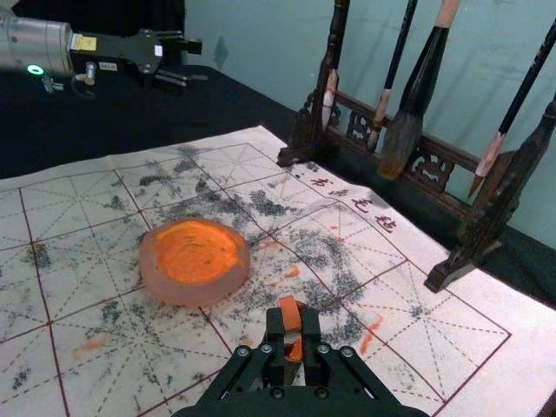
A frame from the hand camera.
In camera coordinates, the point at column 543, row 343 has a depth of 26.5 centimetres.
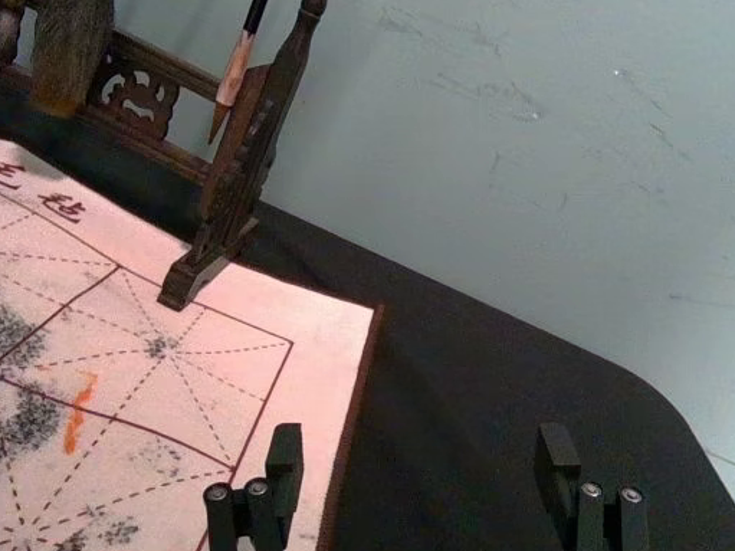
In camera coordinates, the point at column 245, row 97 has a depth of 29.3 centimetres.
